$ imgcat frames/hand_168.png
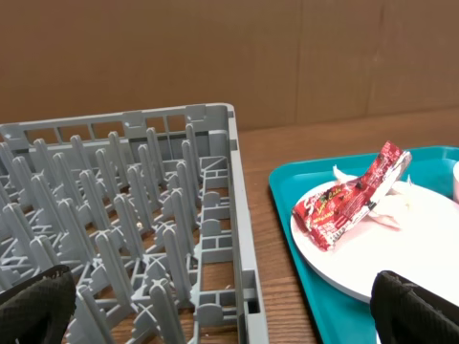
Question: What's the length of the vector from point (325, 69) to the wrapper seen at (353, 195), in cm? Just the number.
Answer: 33.0

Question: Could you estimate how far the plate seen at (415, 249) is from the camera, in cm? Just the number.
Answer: 30.7

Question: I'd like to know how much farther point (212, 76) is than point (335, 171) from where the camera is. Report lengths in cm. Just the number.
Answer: 18.5

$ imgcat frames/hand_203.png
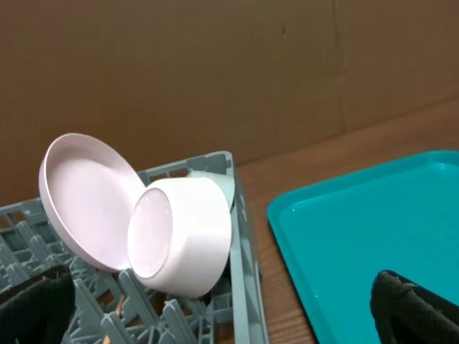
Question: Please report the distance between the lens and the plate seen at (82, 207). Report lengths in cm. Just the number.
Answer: 36.0

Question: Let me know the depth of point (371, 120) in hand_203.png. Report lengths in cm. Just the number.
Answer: 66.0

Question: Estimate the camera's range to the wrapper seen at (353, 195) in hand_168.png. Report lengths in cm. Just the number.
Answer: 32.5

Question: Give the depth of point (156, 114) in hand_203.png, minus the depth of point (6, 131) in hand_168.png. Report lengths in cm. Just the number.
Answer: 11.5

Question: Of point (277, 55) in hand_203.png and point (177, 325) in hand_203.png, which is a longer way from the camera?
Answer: point (277, 55) in hand_203.png

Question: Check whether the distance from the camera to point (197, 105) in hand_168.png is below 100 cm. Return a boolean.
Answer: True

